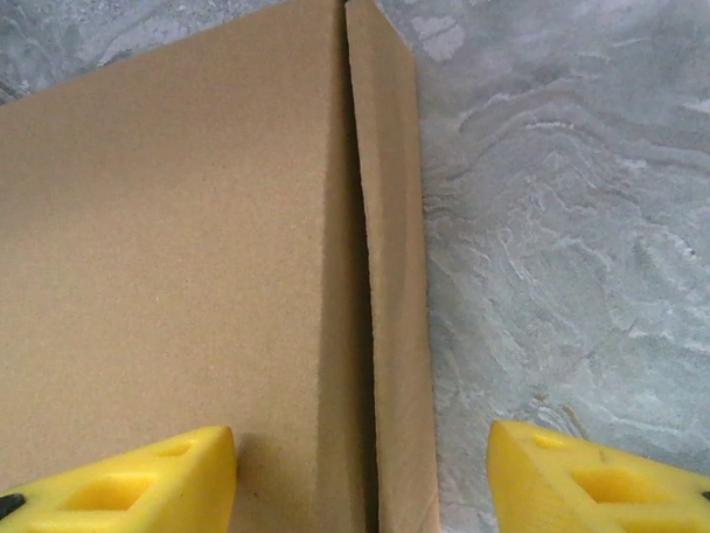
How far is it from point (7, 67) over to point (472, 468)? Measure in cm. Around 27.9 centimetres.
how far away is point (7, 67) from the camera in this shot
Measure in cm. Around 22.8 centimetres.
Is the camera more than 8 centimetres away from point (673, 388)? Yes.
